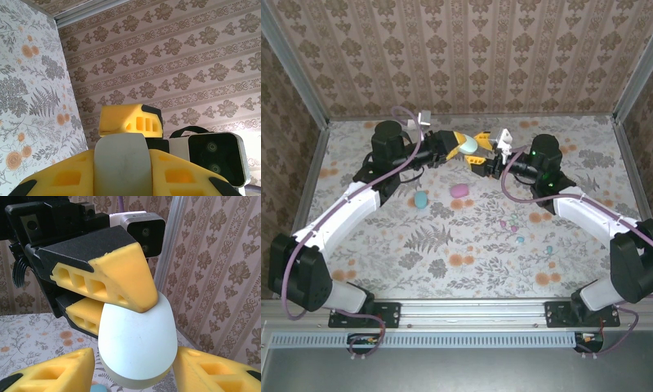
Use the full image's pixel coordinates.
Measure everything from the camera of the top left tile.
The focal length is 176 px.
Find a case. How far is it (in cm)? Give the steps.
Location: (122, 166)
Edge pixels: (94, 167), (151, 167)
Apparent span = 151 - 94 = 57 px
Actual span: about 2.4 cm
Depth = focal length * actual span / apparent span = 176 * 2.4 / 57 = 7.4 cm
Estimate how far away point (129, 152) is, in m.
0.08
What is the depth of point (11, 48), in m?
0.47
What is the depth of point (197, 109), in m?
0.68
